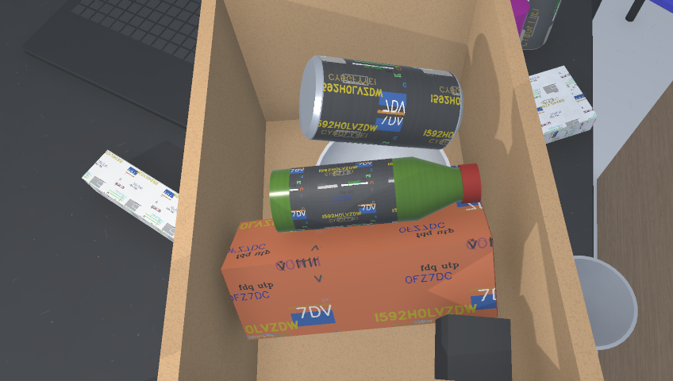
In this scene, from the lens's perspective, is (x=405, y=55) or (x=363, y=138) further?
(x=405, y=55)

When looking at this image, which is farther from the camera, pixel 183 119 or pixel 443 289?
pixel 183 119

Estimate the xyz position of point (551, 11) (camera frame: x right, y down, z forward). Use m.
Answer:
(0.254, -0.211, 0.623)

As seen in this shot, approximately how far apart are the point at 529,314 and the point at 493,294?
29 mm

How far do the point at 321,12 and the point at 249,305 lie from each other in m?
0.279

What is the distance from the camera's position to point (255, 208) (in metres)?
0.570

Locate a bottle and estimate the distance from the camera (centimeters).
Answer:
(367, 192), 38.6 centimeters

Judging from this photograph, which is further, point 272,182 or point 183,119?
point 183,119

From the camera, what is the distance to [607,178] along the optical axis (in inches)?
55.87

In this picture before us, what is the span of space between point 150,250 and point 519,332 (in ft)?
1.315

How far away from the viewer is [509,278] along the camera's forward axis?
442mm

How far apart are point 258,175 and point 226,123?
13.2cm

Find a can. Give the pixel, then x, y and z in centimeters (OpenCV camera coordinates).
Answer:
(378, 104), at (3.2, -6.5, 39.9)

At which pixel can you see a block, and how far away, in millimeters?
(472, 348), 368 millimeters

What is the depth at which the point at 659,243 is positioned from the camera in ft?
3.481

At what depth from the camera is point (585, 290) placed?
1.662 ft

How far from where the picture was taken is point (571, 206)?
582 millimetres

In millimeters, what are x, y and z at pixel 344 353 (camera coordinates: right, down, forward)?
(8, 163, 527)

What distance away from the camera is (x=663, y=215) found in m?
1.059

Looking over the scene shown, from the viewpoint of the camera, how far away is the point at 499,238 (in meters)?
0.466

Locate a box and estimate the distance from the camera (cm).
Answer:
(362, 274), 40.0 cm
